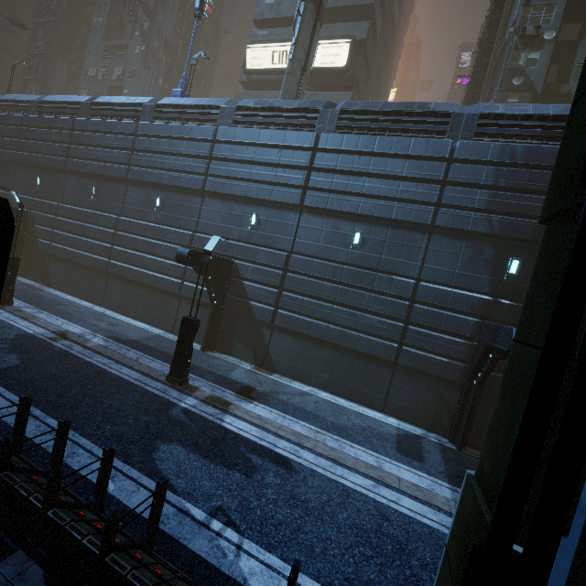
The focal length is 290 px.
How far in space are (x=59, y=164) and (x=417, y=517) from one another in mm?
27738

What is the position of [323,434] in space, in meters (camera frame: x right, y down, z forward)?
(1.02, 4.71, 9.77)

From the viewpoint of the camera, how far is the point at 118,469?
622 cm

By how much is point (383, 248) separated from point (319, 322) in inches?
175

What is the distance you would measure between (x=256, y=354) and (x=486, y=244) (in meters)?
11.4

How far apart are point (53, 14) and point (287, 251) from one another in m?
54.5

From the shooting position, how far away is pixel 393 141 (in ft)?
42.3

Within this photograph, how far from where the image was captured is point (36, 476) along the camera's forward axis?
5059 millimetres

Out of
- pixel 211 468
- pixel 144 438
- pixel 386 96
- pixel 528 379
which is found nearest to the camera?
pixel 528 379

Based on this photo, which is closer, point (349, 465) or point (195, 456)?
point (195, 456)

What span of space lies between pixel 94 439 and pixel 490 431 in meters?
8.11

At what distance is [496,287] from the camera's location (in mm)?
11547

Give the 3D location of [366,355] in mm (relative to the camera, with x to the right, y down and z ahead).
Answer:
(3312, 2818, 13164)

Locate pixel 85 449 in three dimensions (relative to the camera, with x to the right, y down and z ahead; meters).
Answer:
(-4.64, 3.49, 6.55)

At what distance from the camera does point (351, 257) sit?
44.5 ft

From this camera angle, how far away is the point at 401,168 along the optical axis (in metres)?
12.7

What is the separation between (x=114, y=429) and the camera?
7.44 meters

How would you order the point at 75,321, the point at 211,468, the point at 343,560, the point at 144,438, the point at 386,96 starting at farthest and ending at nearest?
1. the point at 386,96
2. the point at 75,321
3. the point at 144,438
4. the point at 211,468
5. the point at 343,560

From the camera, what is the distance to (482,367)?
10.6m

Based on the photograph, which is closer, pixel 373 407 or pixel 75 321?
pixel 373 407

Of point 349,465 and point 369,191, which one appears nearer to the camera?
point 349,465

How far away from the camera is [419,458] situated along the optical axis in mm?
9758

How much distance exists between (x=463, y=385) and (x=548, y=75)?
82.6 feet
